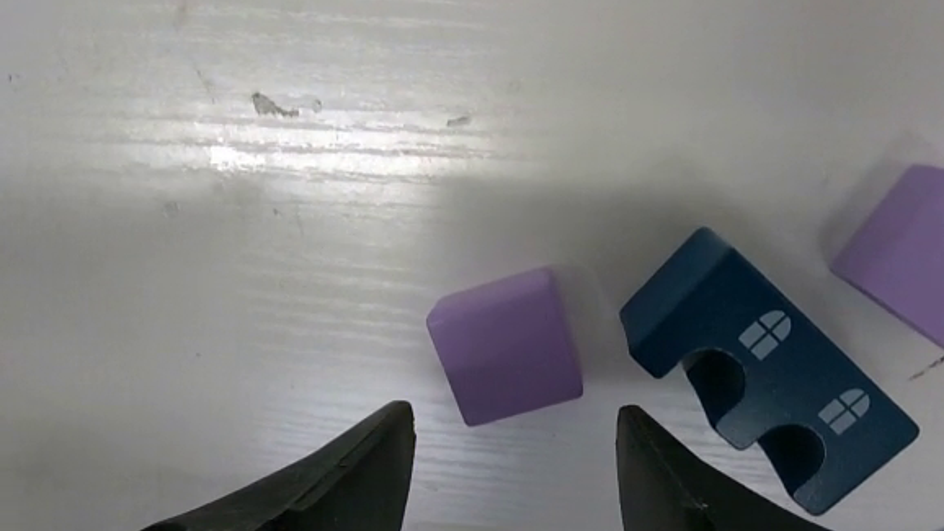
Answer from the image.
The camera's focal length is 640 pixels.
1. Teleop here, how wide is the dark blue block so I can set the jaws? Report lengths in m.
About 0.029 metres across.
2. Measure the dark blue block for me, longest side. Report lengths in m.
It comes to about 0.063 metres.
